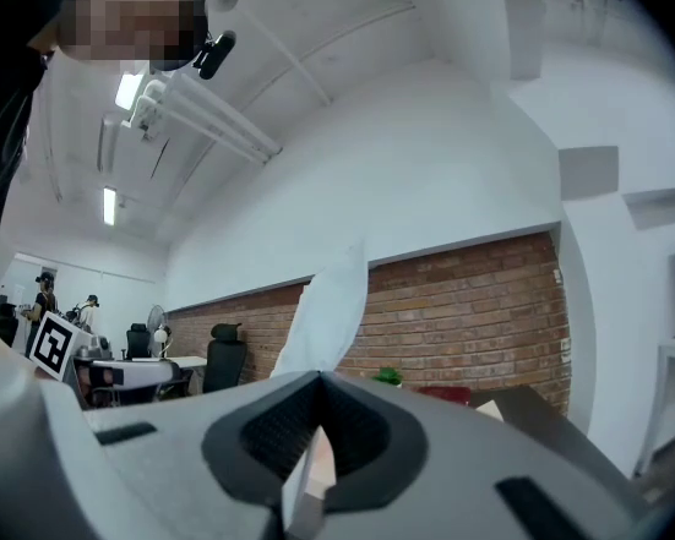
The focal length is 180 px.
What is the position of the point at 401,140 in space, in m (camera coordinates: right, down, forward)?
(0.389, -0.785, 0.980)

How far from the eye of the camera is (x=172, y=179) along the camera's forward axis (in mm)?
2087

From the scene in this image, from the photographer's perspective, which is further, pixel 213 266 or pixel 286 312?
pixel 213 266

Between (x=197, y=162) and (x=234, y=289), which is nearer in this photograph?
(x=234, y=289)

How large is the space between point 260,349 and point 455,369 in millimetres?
1367

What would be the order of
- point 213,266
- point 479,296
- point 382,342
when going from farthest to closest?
point 213,266, point 382,342, point 479,296

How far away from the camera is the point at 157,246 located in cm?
320.5

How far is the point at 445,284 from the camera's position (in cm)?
84.3

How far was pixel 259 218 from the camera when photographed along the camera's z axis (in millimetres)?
1516

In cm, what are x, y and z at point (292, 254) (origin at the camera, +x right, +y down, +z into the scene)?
(-30.2, -10.8, 121.1)

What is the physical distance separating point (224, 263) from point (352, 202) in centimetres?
140.5

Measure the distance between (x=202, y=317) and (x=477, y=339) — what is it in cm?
274.7

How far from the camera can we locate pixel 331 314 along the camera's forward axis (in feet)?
0.397

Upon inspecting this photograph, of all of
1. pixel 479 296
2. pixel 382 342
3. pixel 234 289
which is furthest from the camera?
pixel 234 289

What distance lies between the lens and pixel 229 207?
6.268ft

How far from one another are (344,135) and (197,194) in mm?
2468

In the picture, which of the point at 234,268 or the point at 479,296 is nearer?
the point at 479,296

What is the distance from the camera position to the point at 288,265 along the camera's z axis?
1204mm

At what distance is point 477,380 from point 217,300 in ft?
7.268

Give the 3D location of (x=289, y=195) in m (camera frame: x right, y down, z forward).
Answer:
(-0.365, -0.586, 1.369)

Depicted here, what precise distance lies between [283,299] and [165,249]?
4235 mm

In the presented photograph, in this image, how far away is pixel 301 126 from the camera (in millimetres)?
1562

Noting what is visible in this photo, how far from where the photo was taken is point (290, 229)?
1.271 m
